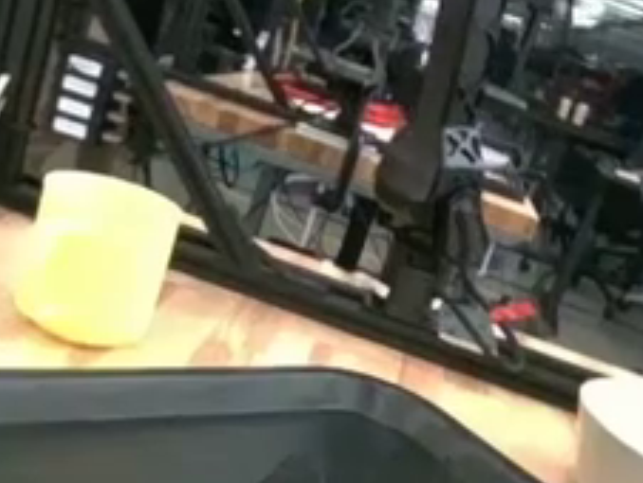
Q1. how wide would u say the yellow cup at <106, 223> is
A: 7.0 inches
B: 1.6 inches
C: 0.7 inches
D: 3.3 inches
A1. D

